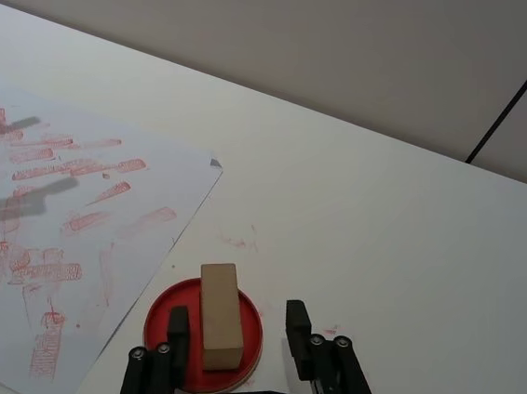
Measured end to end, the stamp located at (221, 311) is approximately 2.1 inches.
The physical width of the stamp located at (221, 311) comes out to 0.7 inches.
